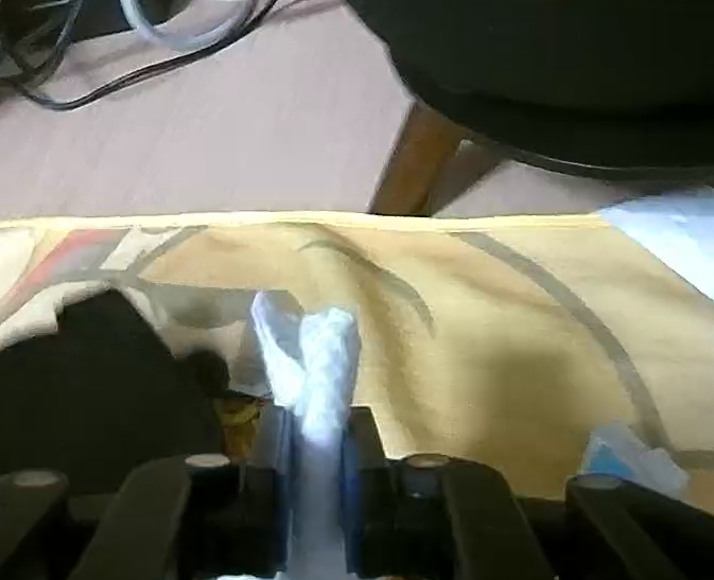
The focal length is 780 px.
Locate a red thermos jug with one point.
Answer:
No red thermos jug in view, so I can't say.
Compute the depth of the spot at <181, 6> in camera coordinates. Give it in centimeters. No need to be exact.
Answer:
The range from the camera to the spot at <181, 6> is 44 cm.
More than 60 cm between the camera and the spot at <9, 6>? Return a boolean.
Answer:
false
